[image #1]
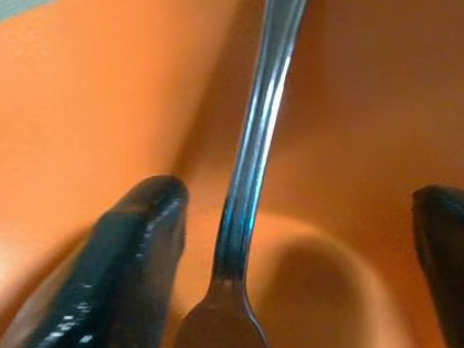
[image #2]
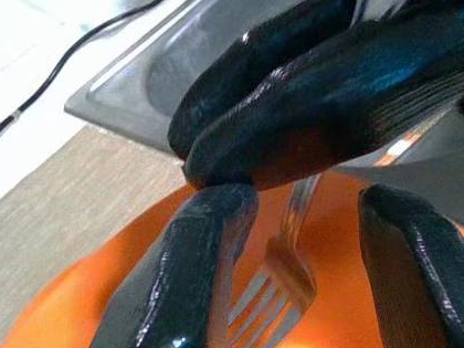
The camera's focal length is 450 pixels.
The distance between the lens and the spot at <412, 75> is 8 cm.
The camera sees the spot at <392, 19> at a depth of 9 cm.
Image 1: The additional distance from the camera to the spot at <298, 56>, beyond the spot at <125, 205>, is 3 cm.
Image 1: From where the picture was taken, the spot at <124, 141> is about 12 cm away.
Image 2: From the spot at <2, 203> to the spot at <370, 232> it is 35 cm.
